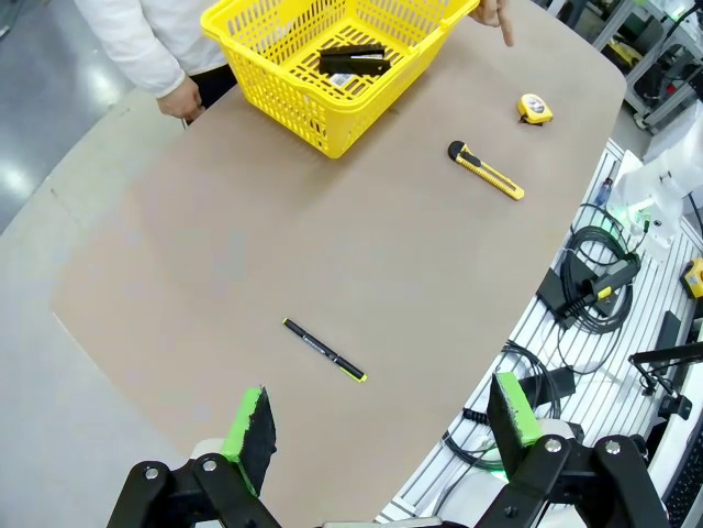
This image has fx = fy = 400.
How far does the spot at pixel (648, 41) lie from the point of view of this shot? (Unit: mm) It's 1662 mm away.
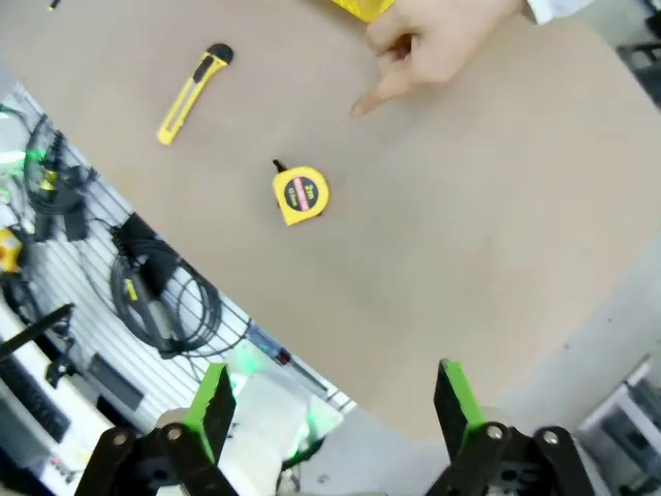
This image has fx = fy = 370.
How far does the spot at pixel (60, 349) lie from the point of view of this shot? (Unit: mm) It's 727 mm away.
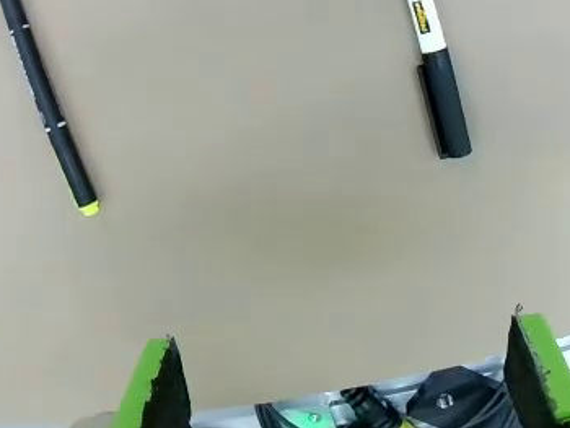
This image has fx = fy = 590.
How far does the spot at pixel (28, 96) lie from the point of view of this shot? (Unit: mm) It's 276 mm away.
